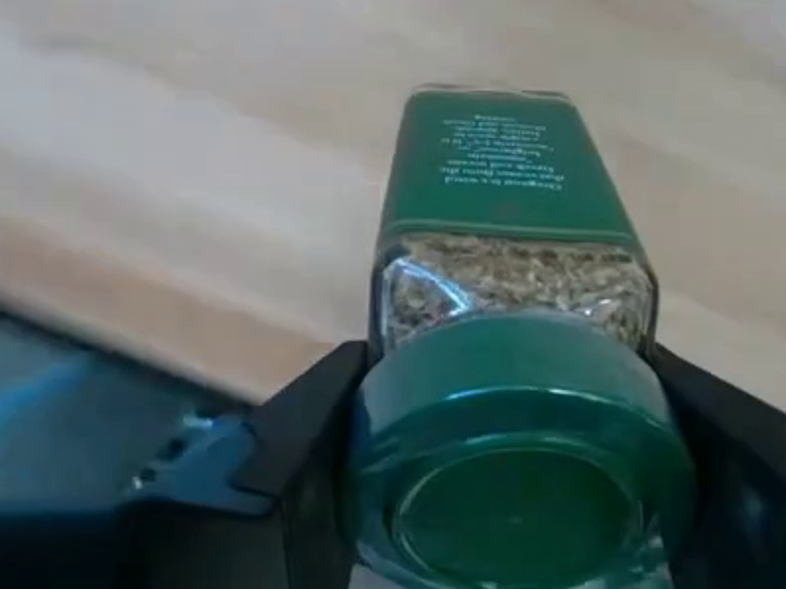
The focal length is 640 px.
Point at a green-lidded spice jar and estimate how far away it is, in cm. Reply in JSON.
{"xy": [521, 473], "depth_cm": 7.3}
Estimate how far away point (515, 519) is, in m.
0.076
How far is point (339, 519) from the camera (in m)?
0.077
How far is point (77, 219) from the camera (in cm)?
26.0
